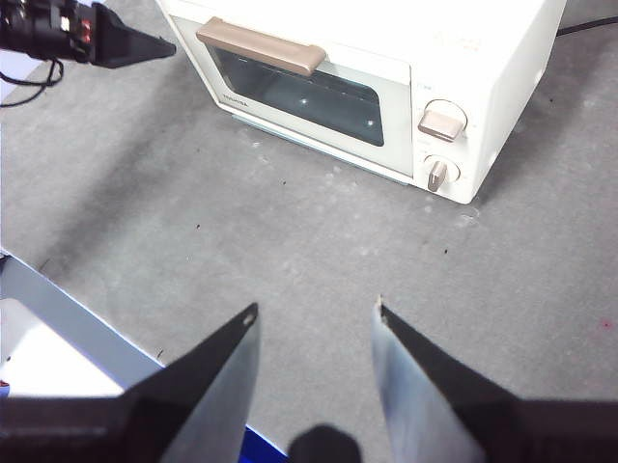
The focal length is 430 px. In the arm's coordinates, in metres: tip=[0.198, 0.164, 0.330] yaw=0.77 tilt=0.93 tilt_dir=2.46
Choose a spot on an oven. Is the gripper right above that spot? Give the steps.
Oven: pixel (386, 68)
Where the gripper would land: (368, 436)
Gap right in the picture ≈ 0.039 m
Gap up in the picture ≈ 0.250 m
Picture right, in the arm's axes = (cos(yaw), sin(yaw)) = (cos(0.77), sin(0.77)) = (0.718, 0.696)
Picture up, in the arm's axes = (-sin(yaw), cos(yaw)) = (-0.696, 0.718)
Move = gap right * picture right + gap up * picture up = 0.039 * (0.718, 0.696) + 0.250 * (-0.696, 0.718) = (-0.146, 0.207) m
Target = tip + move = (0.198, 0.164) + (-0.146, 0.207) = (0.052, 0.371) m
Length of the move = sqrt((-0.146)^2 + 0.207^2) = 0.253 m
Lined up (within 0.02 m)? 0.253 >= 0.02, so no
